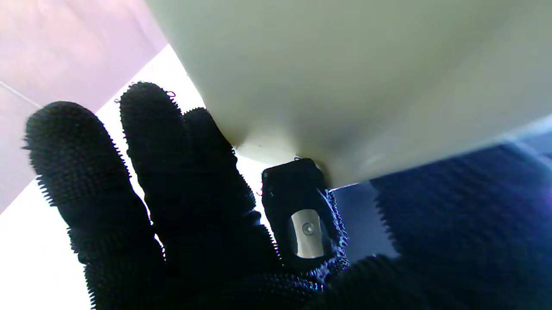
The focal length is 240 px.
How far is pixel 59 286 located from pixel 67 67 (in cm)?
43.5

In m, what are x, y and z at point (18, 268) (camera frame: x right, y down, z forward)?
(-0.451, 0.204, 0.417)

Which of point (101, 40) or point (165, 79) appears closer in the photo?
point (101, 40)

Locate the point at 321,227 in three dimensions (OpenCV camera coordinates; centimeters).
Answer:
(1.8, 2.4, 8.1)

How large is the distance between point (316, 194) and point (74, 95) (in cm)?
58.6

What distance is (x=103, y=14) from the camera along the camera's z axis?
0.490 m

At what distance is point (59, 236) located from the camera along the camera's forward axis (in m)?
0.458

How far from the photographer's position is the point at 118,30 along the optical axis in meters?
0.513

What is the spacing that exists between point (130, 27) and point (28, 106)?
10.14 inches

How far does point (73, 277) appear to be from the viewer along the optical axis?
0.472 meters

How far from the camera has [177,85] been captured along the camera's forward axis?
24.68 inches

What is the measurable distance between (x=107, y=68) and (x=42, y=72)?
0.111m

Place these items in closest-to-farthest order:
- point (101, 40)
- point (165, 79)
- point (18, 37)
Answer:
1. point (18, 37)
2. point (101, 40)
3. point (165, 79)

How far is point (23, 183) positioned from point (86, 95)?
0.200 m

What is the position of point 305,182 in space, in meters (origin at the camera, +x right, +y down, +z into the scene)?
(0.013, 0.009, 0.082)

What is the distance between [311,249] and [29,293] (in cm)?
61.5

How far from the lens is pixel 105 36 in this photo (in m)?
0.499

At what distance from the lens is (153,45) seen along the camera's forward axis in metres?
0.566

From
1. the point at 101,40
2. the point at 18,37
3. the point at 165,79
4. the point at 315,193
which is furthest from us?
the point at 165,79

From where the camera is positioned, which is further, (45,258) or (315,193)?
(45,258)

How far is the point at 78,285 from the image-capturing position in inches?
18.76

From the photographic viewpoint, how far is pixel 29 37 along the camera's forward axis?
0.418 m

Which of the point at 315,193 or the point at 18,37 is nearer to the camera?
the point at 315,193
